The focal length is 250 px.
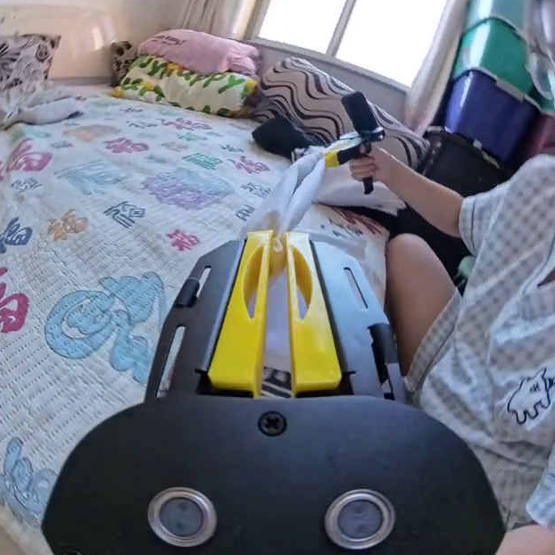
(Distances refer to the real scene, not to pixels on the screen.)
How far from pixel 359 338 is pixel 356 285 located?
2.3 cm

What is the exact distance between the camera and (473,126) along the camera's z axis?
76.4 cm

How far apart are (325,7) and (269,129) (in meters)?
1.580

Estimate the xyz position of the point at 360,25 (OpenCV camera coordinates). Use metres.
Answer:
(0.633, -1.797, 1.131)

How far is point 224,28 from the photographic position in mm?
1268

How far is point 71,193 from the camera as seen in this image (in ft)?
1.142

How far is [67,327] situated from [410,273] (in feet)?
2.039

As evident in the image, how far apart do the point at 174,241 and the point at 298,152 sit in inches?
24.48

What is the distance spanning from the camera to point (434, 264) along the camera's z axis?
523 millimetres

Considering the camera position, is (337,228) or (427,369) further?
(337,228)

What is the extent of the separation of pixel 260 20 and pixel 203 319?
245.1 centimetres

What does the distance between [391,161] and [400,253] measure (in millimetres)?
225

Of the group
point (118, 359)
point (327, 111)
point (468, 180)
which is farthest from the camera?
point (327, 111)

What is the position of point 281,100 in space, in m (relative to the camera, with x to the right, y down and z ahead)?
(0.021, -0.962, 1.138)

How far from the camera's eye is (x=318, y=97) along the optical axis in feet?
3.413

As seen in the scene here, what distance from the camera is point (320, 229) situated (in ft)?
1.718

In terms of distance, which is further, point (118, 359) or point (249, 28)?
point (249, 28)

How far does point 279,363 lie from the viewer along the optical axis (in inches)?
10.54

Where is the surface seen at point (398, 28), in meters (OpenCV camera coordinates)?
(0.894, -1.710, 1.047)

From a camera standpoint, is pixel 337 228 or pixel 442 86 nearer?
pixel 337 228

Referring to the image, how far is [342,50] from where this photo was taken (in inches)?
51.26

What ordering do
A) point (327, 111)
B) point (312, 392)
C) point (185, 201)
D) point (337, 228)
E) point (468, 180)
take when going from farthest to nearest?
point (327, 111) > point (468, 180) > point (337, 228) > point (185, 201) > point (312, 392)

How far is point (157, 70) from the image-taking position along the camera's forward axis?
1.106 m
